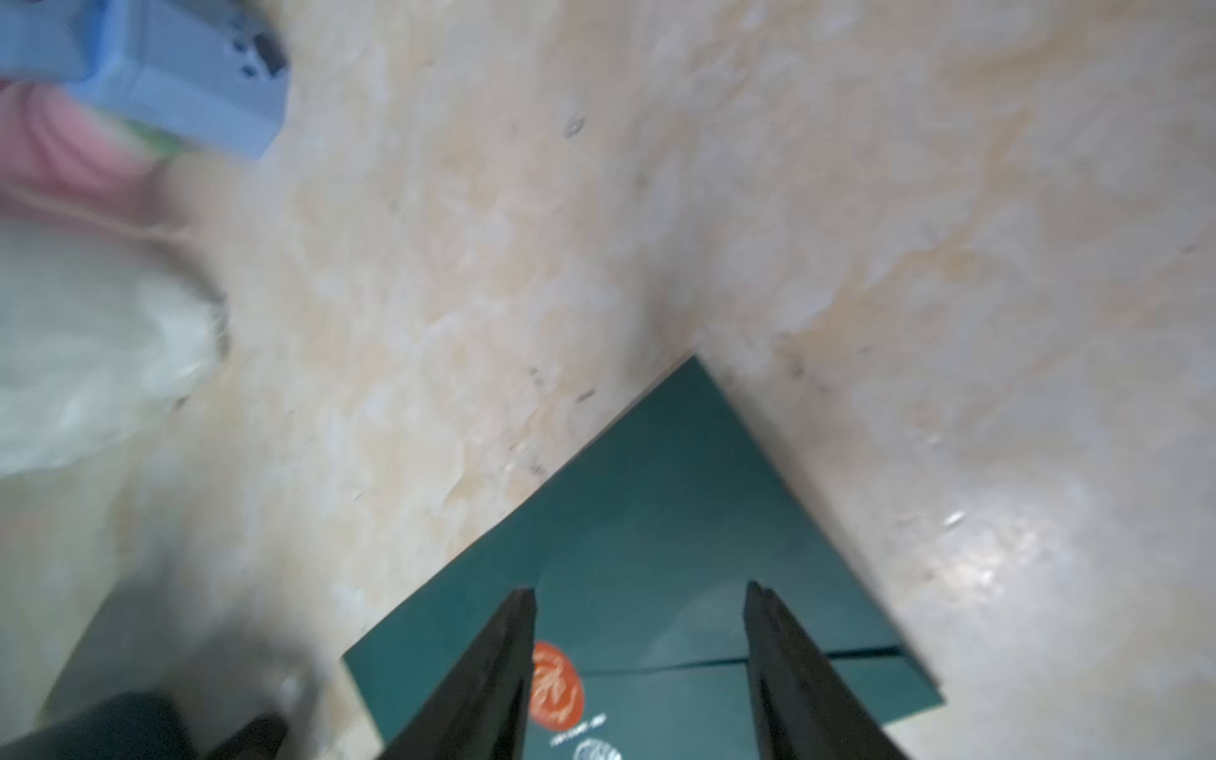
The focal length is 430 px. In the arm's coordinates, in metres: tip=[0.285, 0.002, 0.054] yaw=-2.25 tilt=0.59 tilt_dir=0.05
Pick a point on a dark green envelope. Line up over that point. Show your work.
Dark green envelope: pixel (639, 542)
Going straight down, the gripper lands at: (686, 533)
Gap right in the image: about -0.016 m
Gap up in the image: about -0.005 m
Image right, in the arm's axes = (cos(yaw), sin(yaw)) = (cos(-2.25), sin(-2.25)) = (-0.628, -0.778)
Image up, in the arm's axes = (-sin(yaw), cos(yaw)) = (0.778, -0.628)
Move = gap right * image right + gap up * image up = -0.016 * (-0.628, -0.778) + (-0.005) * (0.778, -0.628) = (0.006, 0.016) m
New position = tip + move = (0.285, 0.002) + (0.006, 0.016) = (0.291, 0.018) m
Length of the move = sqrt(0.006^2 + 0.016^2) = 0.017 m
Already lined up (within 0.02 m)? 0.017 < 0.02, so yes
